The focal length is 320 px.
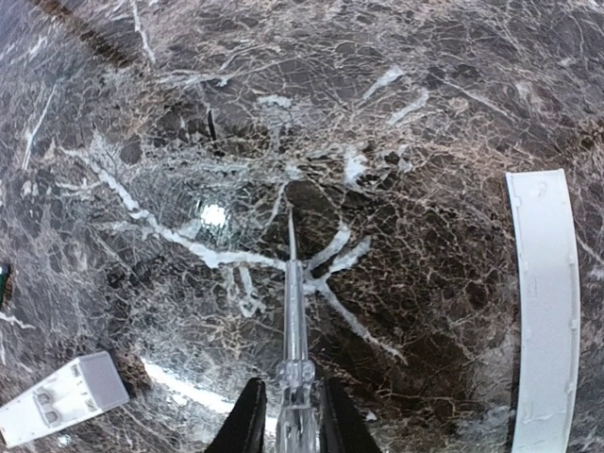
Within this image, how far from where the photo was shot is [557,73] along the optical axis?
0.349 ft

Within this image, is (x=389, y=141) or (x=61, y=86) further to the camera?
(x=61, y=86)

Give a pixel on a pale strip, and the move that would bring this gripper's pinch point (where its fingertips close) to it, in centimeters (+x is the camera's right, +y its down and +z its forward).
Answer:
[545,311], offset (9.9, -1.9, 0.4)

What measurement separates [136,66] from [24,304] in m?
0.177

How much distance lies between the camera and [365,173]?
124 mm

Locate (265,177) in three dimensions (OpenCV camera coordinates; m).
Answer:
(-0.011, -0.020, 0.133)

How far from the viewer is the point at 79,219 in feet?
0.519

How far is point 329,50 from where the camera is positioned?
0.134 meters

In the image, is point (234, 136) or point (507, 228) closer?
point (507, 228)

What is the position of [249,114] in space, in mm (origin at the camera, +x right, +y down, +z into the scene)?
(-20, -51, 139)

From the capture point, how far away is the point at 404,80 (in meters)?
0.124

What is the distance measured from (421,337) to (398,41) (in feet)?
0.421

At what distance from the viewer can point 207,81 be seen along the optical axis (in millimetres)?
148

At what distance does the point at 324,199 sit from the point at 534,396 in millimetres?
122

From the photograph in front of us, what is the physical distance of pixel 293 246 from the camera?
0.127m

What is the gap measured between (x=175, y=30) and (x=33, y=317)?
0.206 metres

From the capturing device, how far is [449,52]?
12.1 cm

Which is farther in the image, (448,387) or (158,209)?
(158,209)
